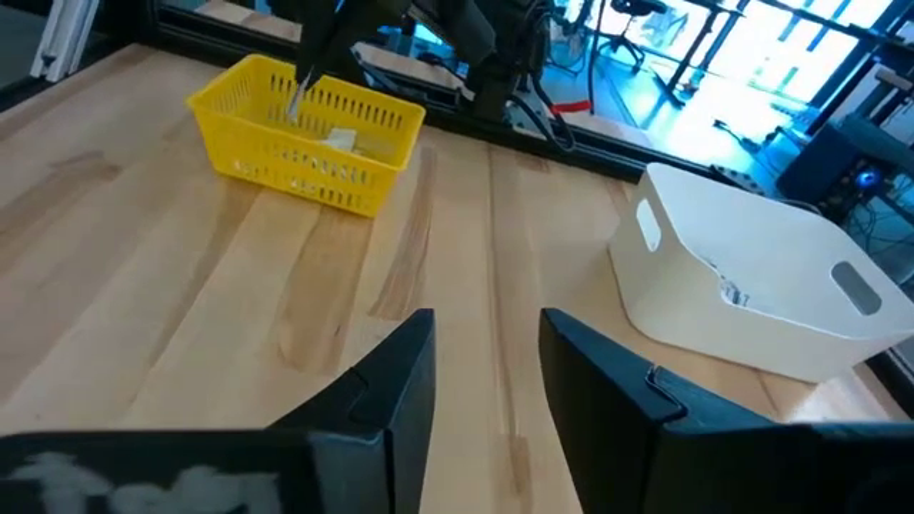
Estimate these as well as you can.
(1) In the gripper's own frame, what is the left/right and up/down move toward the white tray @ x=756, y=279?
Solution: right by 0.278 metres; down by 0.122 metres
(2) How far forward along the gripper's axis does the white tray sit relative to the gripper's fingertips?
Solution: roughly 0.314 metres
